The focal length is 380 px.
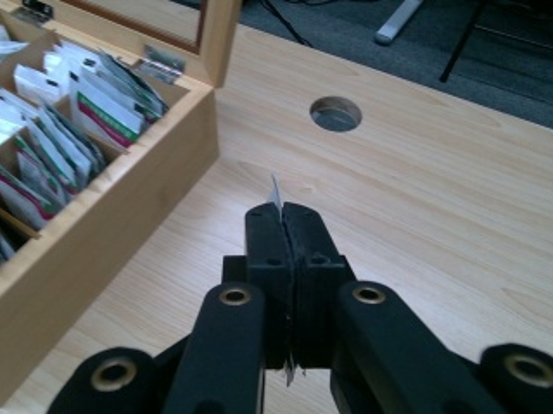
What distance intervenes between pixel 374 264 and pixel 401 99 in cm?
18.8

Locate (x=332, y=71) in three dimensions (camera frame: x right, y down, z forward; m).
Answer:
(0.058, -0.142, 0.397)

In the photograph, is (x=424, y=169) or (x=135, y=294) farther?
(x=424, y=169)

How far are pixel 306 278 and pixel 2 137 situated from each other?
9.51 inches

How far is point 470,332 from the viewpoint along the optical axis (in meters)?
0.255

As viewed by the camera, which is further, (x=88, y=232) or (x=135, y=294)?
(x=135, y=294)

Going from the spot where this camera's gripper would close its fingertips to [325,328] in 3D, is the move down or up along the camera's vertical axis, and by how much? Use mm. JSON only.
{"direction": "down", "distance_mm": 19}

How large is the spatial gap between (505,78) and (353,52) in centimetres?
57.0

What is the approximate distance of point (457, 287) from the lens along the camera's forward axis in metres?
0.272

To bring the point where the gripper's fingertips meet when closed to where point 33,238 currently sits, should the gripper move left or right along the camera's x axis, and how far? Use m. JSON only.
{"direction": "left", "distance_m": 0.126}

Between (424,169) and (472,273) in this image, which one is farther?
(424,169)

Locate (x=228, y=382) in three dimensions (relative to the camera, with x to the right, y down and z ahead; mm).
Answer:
(-7, 24, 51)

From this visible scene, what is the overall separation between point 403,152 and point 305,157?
0.088 m

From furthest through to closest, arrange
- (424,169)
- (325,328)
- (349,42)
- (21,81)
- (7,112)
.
1. (349,42)
2. (424,169)
3. (21,81)
4. (7,112)
5. (325,328)

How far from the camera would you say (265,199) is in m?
0.301

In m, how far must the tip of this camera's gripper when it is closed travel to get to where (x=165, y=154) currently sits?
0.156

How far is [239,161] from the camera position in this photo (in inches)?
12.62

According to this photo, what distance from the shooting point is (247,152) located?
32.7 cm

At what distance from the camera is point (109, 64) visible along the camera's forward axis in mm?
245

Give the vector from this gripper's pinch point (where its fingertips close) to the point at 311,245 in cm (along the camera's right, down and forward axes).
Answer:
(0.8, 0.3, -2.5)

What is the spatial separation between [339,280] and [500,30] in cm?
195.6

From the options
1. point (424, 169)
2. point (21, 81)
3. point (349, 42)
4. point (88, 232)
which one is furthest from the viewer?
point (349, 42)

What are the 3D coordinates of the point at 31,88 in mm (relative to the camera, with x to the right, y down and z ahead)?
(-178, -86, 259)

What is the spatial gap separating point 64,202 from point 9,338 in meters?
0.077

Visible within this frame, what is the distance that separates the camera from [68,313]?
0.223 meters

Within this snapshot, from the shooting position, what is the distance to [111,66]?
244 mm

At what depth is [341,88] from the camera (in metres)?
0.382
